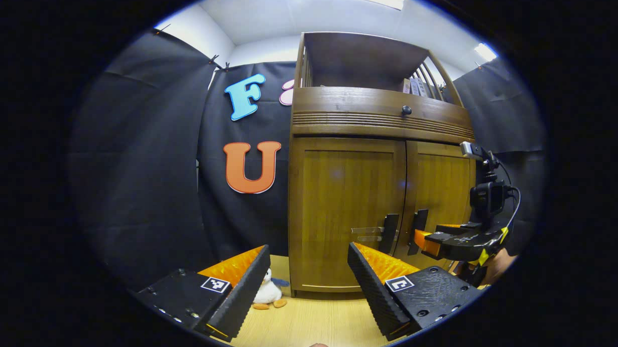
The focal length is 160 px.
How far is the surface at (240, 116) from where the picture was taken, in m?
0.758 m

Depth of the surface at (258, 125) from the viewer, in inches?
30.0 in

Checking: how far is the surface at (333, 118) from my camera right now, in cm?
33.2 cm

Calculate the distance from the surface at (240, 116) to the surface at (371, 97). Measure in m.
0.688 m

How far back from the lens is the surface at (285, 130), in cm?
76.3 cm

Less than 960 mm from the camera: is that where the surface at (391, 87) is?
yes

